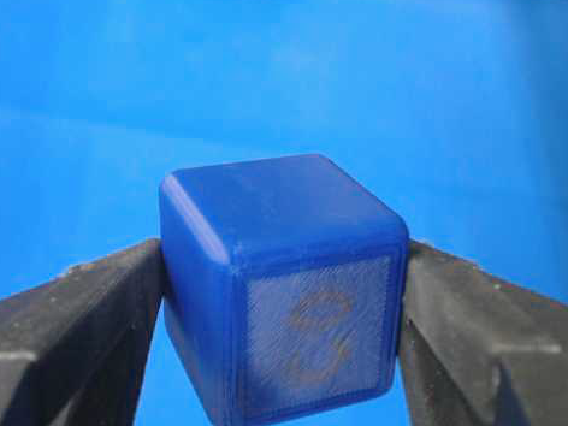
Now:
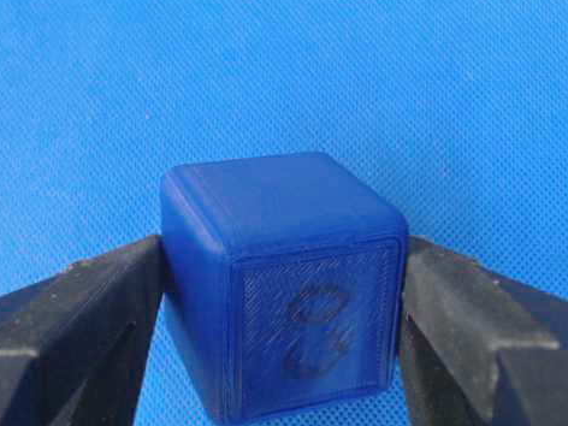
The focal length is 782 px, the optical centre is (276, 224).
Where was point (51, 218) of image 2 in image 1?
hidden
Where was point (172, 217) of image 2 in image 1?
moved
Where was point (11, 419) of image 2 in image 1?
on the gripper
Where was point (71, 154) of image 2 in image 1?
hidden
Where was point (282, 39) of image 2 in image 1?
hidden
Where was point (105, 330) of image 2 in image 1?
on the gripper
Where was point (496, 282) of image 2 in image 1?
on the gripper
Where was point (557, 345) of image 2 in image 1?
on the gripper
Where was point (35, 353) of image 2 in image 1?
on the gripper
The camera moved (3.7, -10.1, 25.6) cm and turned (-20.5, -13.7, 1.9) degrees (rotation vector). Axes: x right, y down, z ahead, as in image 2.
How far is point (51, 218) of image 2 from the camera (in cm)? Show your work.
Same point in image 1: hidden, so can't triangulate
Estimated depth ≈ 20.1 cm
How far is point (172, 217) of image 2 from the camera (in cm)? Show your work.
Same point in image 1: it moved, so can't triangulate
Estimated depth ≈ 14.1 cm
